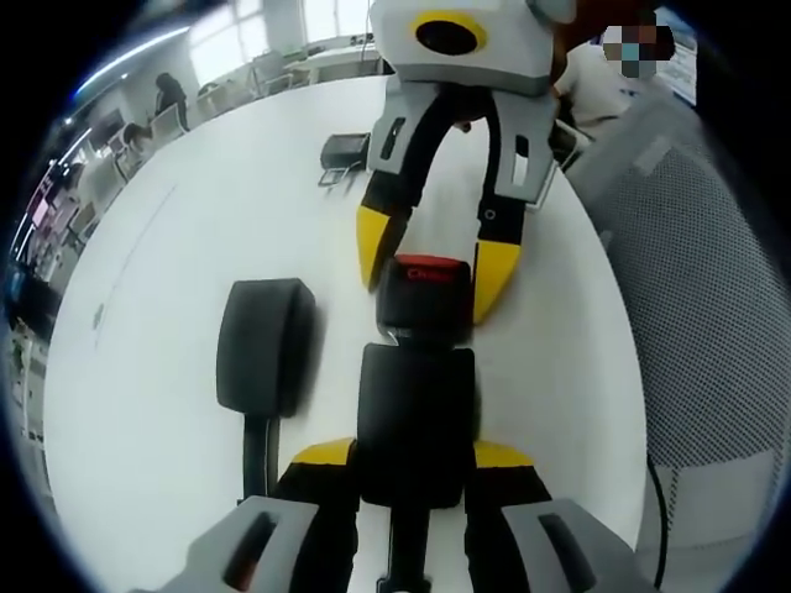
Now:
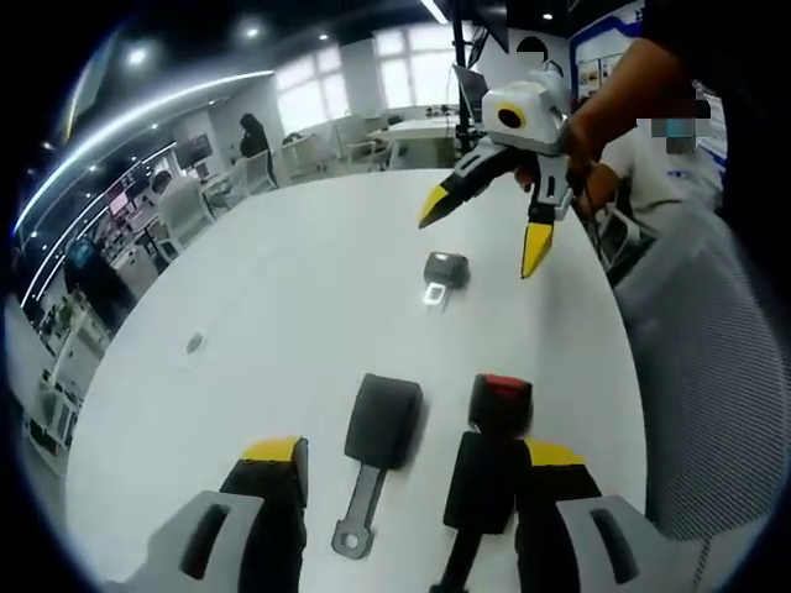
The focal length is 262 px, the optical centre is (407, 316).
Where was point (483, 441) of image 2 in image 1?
[405, 362]
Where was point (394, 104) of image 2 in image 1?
[316, 37]
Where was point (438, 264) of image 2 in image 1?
[339, 145]
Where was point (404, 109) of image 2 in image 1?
[326, 40]
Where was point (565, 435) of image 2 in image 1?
[531, 339]
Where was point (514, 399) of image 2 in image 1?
[445, 286]
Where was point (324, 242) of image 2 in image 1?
[218, 163]
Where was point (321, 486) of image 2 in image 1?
[215, 452]
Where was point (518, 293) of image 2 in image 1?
[442, 169]
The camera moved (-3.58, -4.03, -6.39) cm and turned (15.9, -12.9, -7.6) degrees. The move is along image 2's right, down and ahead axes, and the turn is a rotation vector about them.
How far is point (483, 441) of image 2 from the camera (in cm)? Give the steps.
Same point in image 1: (405, 362)
Lens distortion: too large to triangulate
Depth by eye: about 16.8 cm
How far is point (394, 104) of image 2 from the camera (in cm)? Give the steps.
Same point in image 1: (316, 37)
Lens distortion: too large to triangulate
Depth by eye: about 329.9 cm
